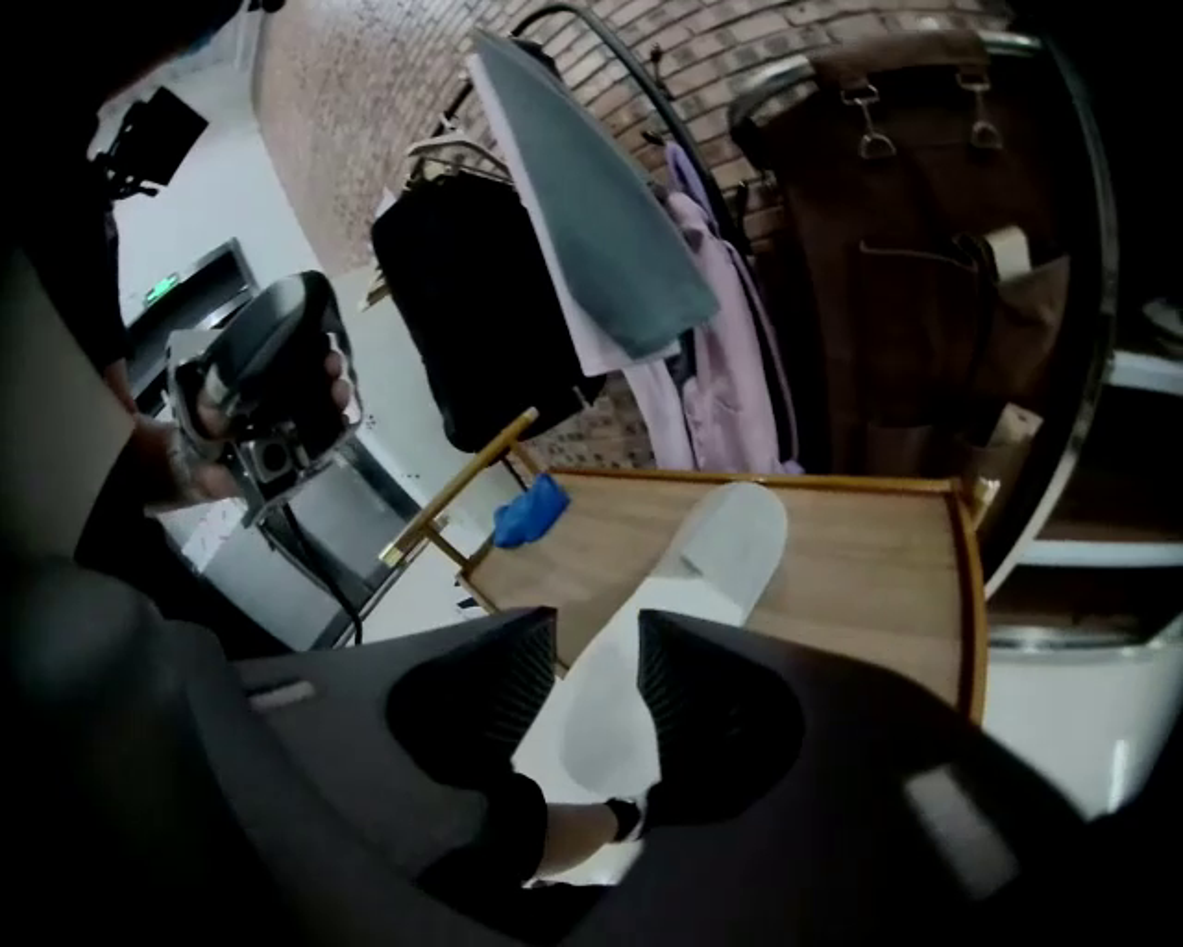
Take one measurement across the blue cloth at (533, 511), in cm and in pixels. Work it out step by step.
Actual size ≈ 15.2 cm
Endpoints: (494, 544), (561, 489)
Size in pixels = √((561 − 494)² + (544 − 489)²) = 87 px
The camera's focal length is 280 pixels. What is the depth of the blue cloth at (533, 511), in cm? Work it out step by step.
Depth = focal length × actual size ÷ size in pixels = 280 × 15.2 ÷ 87 = 48.9 cm
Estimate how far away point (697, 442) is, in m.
0.483
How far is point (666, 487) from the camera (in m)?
0.377
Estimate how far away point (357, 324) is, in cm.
115.0
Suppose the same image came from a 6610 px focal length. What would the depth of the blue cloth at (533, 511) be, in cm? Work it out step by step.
Depth = focal length × actual size ÷ size in pixels = 6610 × 15.2 ÷ 87 = 1154.9 cm
